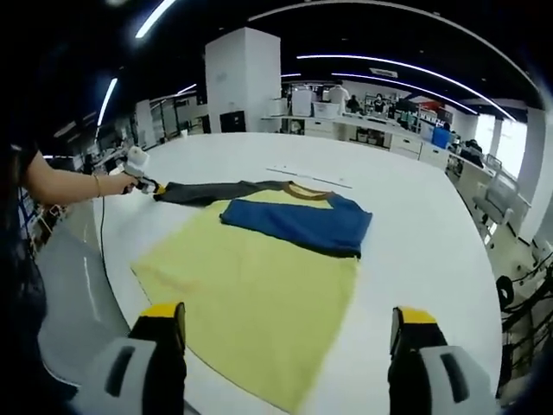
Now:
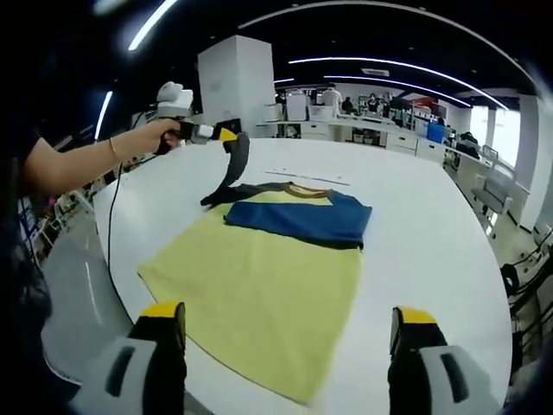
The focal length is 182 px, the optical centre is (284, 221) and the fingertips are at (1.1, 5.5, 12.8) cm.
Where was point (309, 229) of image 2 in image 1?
[306, 233]
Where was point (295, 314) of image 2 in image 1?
[286, 322]
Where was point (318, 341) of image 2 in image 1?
[308, 351]
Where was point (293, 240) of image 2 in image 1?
[289, 245]
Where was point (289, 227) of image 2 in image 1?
[287, 231]
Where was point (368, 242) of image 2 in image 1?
[366, 252]
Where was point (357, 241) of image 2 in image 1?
[354, 250]
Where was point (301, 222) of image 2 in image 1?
[299, 226]
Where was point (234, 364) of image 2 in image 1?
[222, 368]
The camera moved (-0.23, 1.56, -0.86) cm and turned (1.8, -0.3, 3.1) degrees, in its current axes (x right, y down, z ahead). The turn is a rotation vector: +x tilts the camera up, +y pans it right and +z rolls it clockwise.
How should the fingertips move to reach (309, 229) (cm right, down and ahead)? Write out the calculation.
Same point in image 1: (306, 233)
Lens distortion: small
Corrected for the turn = (306, 233) rotated by (-1.8, 0.3, -3.1) degrees = (308, 238)
Disparity in y = 238 − 229 = 9 px, too small to triangulate
Depth by eye ≈ 32.7 cm
Right of the camera = (x − centre x) × depth ÷ focal length = (309 − 284) × 32.7 ÷ 182 = 4.5 cm
Down from the camera = (y − centre y) × depth ÷ focal length = (229 − 221) × 32.7 ÷ 182 = 1.4 cm
From the fingertips = (right, down, depth) − fingertips = (4.5, 1.4, 32.7) − (1.1, 5.5, 12.8) = (3.4, -4.1, 19.9) cm
If I closed now, would that point be between the fingertips? no
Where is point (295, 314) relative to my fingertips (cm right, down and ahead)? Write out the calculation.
Same point in image 1: (286, 322)
Lens distortion: too large to triangulate
Depth by eye ≈ 20.5 cm
Right of the camera ≈ 1.3 cm
Down from the camera ≈ 11.5 cm
From the fingertips = (right, down, depth) − fingertips = (1.3, 11.5, 20.5) − (1.1, 5.5, 12.8) = (0.2, 6.0, 7.7) cm
If I closed now, would that point be between the fingertips? no
